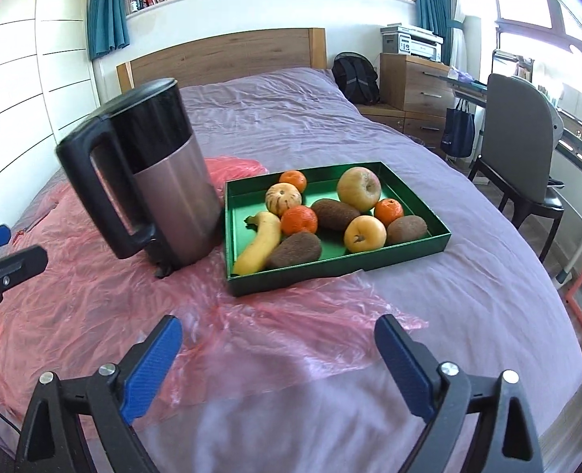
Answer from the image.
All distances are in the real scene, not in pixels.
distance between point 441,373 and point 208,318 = 8.5 inches
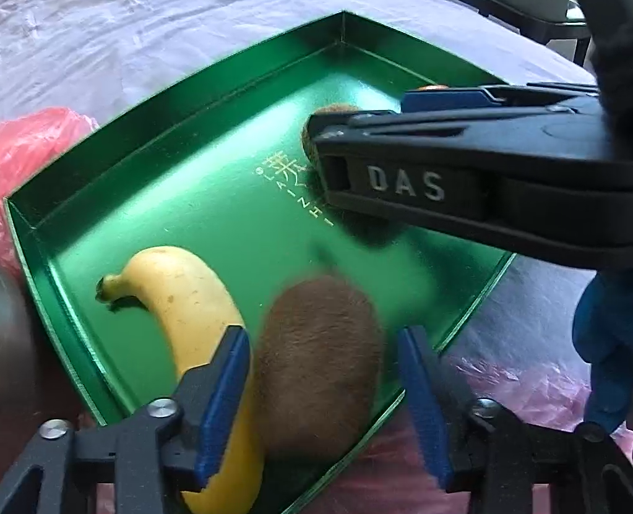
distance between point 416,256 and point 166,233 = 5.1 inches
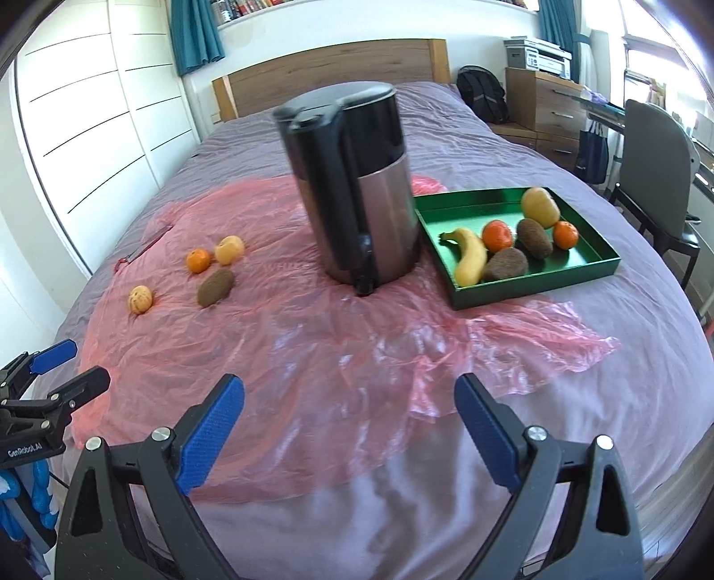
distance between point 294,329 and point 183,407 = 6.4 inches
